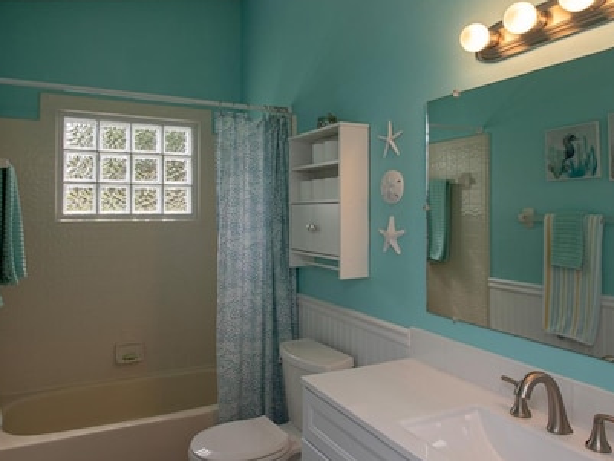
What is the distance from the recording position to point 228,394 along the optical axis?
2560mm

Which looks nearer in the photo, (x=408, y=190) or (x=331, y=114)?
(x=408, y=190)

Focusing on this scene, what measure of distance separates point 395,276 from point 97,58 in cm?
245

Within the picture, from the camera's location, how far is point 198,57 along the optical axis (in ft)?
11.6

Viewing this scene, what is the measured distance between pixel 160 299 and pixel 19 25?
1888 millimetres

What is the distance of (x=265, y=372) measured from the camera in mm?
2637

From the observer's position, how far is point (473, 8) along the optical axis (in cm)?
162

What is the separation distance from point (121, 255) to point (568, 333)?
275cm

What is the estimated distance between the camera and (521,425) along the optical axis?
1344mm

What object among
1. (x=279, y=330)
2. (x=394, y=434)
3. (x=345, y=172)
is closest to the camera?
(x=394, y=434)

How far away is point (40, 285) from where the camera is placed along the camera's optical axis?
3.12m

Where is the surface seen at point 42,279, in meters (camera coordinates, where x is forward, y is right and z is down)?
(3.12, -1.60, 0.29)

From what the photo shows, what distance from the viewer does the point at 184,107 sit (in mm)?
3488

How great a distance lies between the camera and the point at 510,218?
1.53 meters

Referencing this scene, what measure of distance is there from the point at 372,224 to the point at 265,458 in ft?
3.41

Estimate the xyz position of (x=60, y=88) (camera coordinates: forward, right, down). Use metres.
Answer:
(2.31, -1.11, -0.65)

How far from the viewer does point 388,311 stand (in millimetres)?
2089

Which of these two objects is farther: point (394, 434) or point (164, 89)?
point (164, 89)

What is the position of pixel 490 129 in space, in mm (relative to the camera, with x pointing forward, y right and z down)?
(1581, 581, -320)

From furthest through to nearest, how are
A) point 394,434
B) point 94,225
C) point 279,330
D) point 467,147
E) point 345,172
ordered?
1. point 94,225
2. point 279,330
3. point 345,172
4. point 467,147
5. point 394,434

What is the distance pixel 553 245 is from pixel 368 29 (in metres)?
1.27

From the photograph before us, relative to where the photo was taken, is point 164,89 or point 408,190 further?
point 164,89

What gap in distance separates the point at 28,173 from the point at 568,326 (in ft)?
9.82
